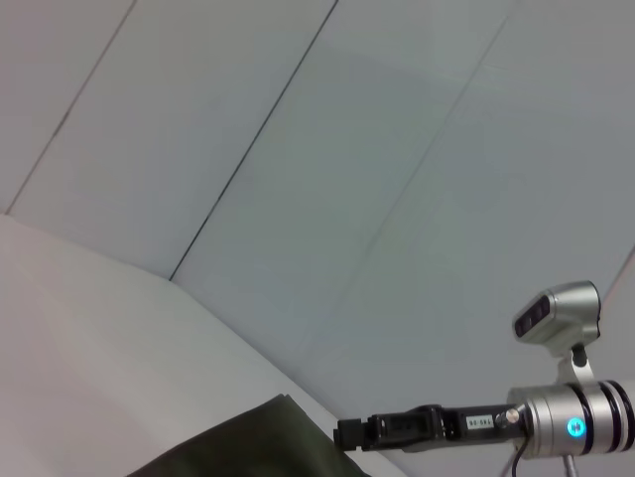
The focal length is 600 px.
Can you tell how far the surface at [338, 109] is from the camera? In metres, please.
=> roughly 1.254 metres
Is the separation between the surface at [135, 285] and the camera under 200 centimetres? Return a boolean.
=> true
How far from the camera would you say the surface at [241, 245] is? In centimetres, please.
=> roughly 126.3 centimetres
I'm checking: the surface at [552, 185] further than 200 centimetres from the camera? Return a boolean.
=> false
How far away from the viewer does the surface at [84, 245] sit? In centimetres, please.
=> roughly 112.8 centimetres
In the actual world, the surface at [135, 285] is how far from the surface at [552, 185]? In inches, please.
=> roughly 28.2 inches
